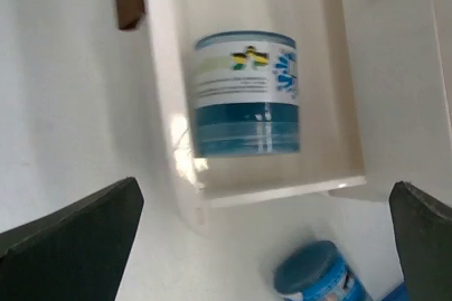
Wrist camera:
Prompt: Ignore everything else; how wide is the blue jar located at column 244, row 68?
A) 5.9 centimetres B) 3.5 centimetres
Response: A

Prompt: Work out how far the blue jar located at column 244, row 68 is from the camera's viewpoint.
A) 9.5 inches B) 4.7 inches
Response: A

